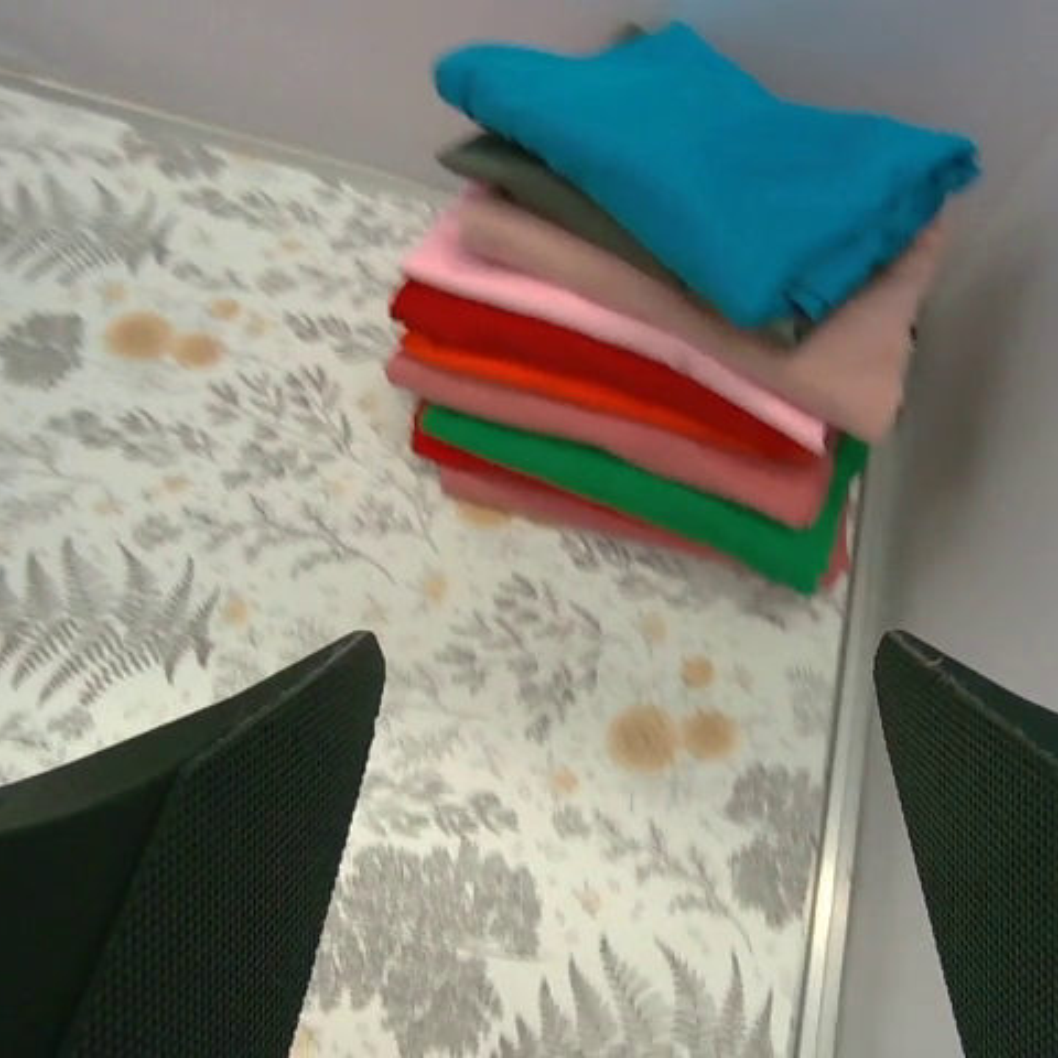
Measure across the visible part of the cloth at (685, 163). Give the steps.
Actual size ≈ 25.1 cm
Endpoints: (439, 64), (901, 251)
Size in pixels = √((901 − 439)² + (251 − 64)²) = 498 px
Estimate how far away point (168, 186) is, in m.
0.633
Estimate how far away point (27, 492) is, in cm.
52.2
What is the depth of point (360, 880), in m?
0.461
